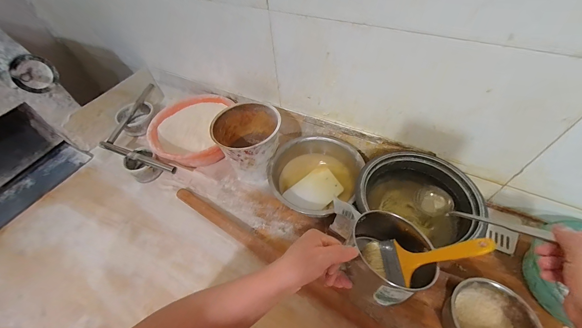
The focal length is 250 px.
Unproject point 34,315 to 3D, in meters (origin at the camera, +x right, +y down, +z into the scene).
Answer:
(-0.553, 0.327, 0.531)

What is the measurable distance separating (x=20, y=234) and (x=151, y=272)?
0.39 meters

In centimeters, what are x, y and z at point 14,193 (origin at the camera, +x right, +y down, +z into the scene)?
(-86.2, 9.0, 76.5)

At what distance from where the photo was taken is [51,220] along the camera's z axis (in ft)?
2.24

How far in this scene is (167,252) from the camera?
2.030 ft

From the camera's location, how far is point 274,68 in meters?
0.65

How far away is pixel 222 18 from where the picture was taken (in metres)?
0.70

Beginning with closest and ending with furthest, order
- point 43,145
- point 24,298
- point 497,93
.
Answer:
point 497,93 < point 24,298 < point 43,145

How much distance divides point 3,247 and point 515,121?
3.952 feet

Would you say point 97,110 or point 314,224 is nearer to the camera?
point 314,224

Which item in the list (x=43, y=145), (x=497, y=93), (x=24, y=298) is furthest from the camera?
(x=43, y=145)

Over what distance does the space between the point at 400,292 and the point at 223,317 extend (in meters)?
0.25

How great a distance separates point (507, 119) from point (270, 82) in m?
0.54

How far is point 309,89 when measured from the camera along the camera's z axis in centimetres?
63.8

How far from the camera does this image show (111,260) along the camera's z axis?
1.988 ft

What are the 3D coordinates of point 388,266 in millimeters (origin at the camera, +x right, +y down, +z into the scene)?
(163, 170, 411)

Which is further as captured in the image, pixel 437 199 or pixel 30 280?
pixel 30 280

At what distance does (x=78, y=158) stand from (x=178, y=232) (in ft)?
1.78

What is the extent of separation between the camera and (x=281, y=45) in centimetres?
58.1

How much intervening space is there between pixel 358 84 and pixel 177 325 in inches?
21.65

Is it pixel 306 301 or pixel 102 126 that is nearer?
pixel 306 301

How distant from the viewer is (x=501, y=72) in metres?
0.42

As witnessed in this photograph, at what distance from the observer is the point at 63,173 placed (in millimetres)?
850
